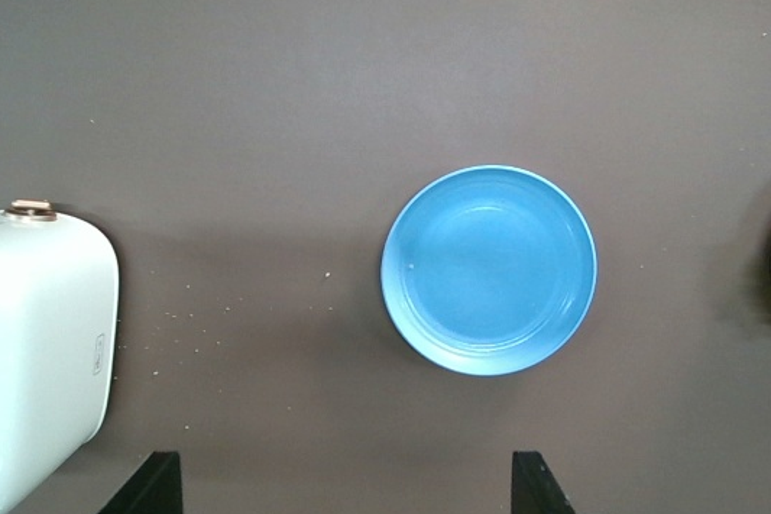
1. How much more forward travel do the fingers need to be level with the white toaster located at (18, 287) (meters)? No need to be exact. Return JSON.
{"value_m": 0.23}
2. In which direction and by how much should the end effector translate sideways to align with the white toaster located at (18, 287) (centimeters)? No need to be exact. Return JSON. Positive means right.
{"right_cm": -25}
